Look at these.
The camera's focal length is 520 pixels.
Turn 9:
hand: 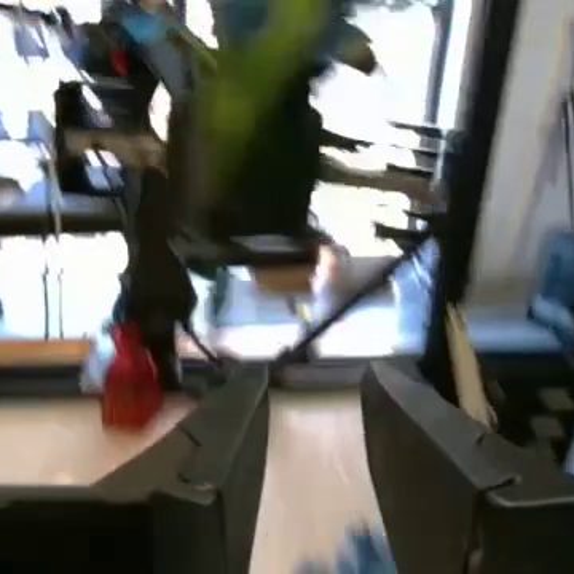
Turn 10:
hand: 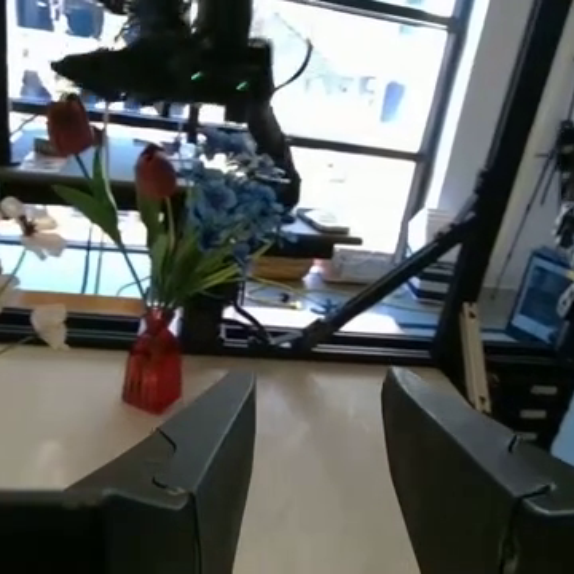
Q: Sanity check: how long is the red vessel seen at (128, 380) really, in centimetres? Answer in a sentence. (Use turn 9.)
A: I'd put the red vessel seen at (128, 380) at 11.7 cm.
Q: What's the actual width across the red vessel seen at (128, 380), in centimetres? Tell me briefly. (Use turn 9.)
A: About 6.0 cm.
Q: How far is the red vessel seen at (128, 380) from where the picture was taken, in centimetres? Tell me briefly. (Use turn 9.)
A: 54.8 cm from the camera.
